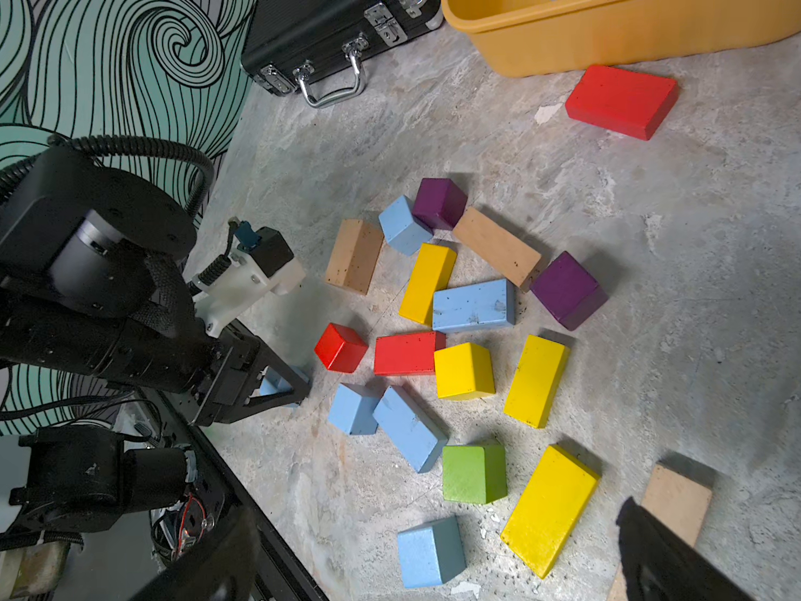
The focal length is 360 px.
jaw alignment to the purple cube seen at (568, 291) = right 7.9 cm and up 0.8 cm
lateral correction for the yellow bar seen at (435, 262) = right 0.4 cm
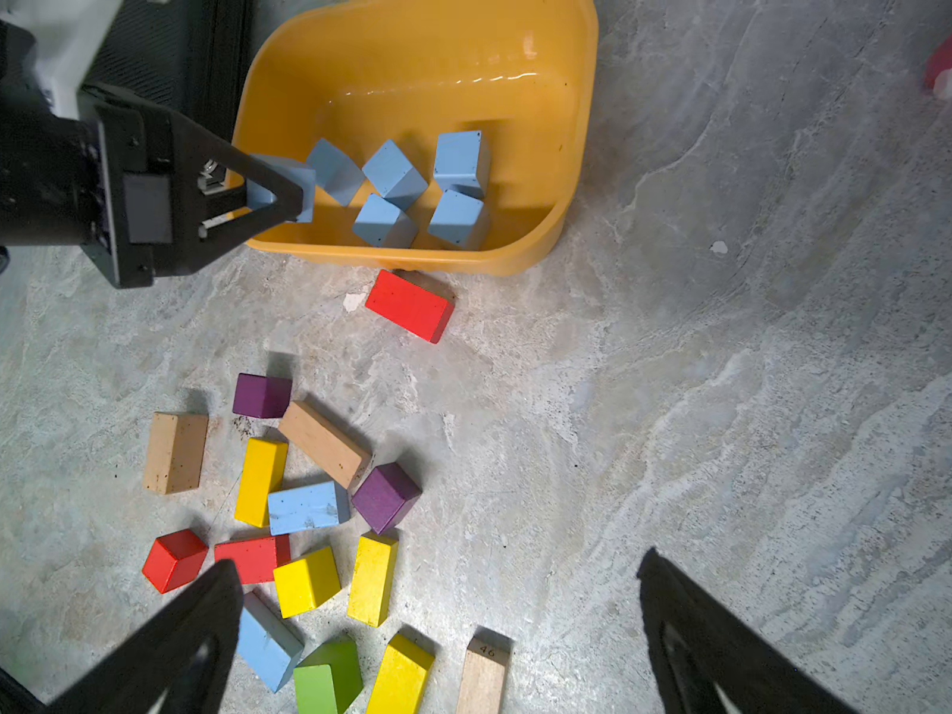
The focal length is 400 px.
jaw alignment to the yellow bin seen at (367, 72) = left 5.4 cm and up 13.2 cm
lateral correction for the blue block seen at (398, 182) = left 2.5 cm
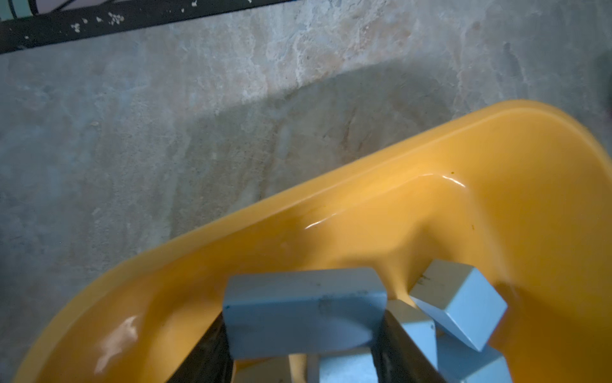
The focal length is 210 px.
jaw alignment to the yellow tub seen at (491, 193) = right 13.3 cm and up 2.1 cm
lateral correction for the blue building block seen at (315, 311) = right 0.5 cm
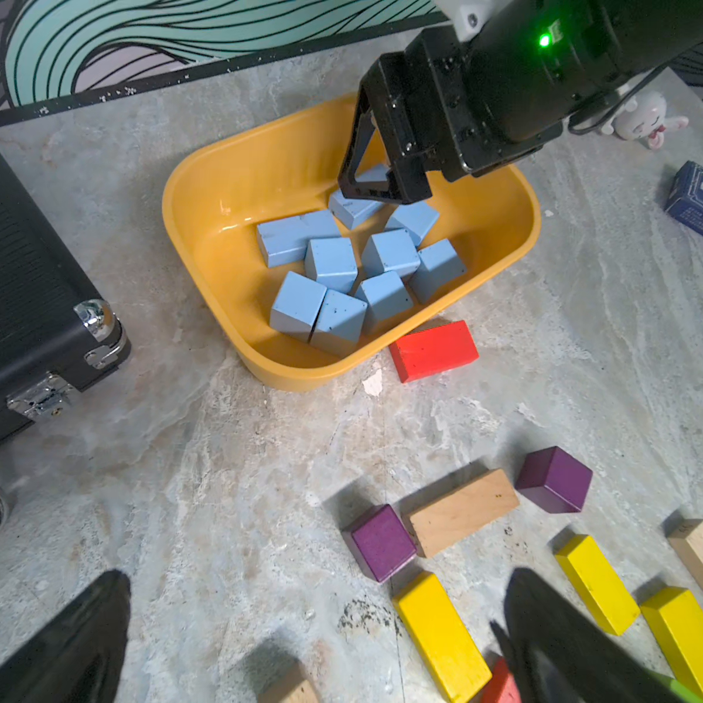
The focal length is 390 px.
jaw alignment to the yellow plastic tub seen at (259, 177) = left 4.3 cm and up 6.8 cm
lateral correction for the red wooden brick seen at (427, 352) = right 8.1 cm
